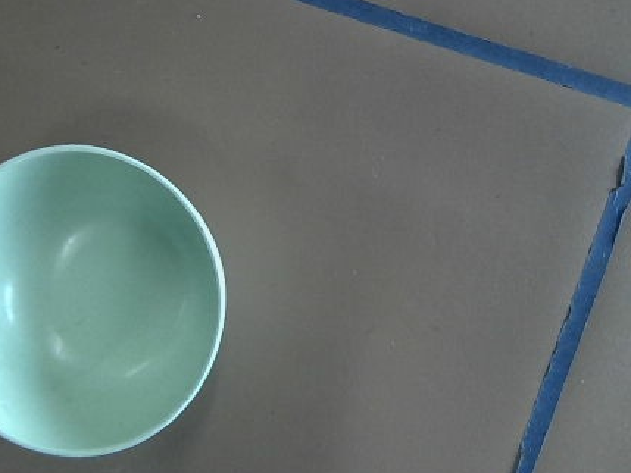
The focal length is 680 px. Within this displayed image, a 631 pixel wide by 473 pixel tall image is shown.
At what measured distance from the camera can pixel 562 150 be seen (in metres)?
0.325

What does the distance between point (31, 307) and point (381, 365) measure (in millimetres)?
173

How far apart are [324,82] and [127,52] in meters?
0.102

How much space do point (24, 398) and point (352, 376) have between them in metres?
0.153

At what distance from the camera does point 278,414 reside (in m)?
0.345

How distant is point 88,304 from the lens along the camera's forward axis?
1.108 feet

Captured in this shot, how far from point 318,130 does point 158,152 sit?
8.2cm

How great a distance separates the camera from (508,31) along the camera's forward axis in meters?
0.325

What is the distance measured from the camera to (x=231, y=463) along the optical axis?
1.144ft

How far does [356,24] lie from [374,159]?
2.66 inches

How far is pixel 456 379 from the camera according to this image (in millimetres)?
336

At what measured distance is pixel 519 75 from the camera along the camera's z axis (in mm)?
326

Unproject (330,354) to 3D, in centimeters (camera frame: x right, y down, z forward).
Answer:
(0.7, 5.9, 34.1)

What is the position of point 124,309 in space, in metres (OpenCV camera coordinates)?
(-0.094, 0.036, 0.337)

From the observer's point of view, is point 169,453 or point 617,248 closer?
point 617,248

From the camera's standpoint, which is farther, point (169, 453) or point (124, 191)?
point (169, 453)

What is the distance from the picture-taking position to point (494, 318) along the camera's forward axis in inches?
13.08

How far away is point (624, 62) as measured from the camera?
1.052ft

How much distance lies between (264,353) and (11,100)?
184mm

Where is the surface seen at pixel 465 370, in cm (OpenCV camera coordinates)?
(7.3, 6.6, 33.5)

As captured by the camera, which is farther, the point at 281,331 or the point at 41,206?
the point at 281,331
